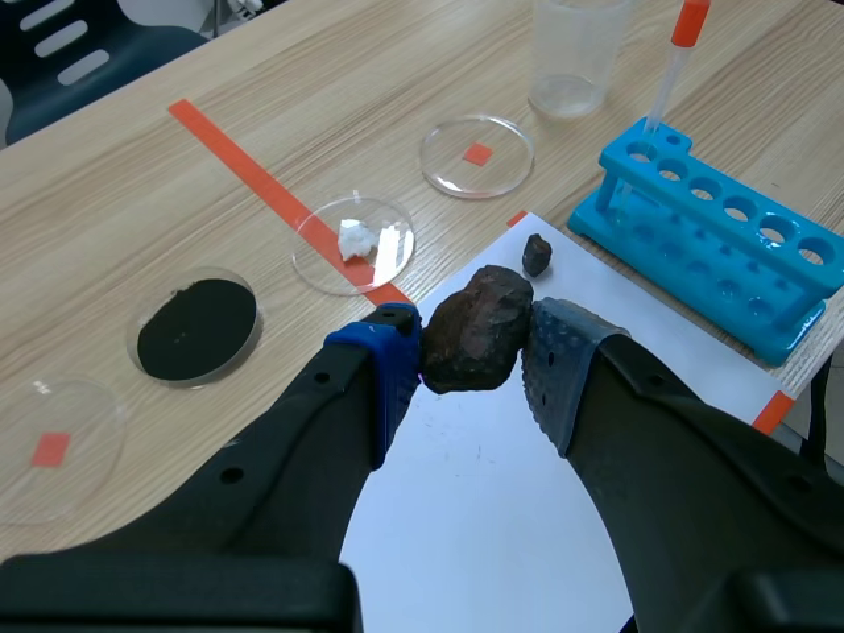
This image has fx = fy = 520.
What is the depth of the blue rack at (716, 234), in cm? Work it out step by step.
Real size ≈ 7.7 cm
Edge pixels: (671, 293), (744, 186)
Size in pixels = √((744 − 671)² + (293 − 186)²) = 130 px
Distance = focal length × real size / size in pixels = 520 × 7.7 / 130 = 30.8 cm
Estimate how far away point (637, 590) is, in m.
0.100
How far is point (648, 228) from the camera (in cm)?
35.9
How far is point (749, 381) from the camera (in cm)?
31.3
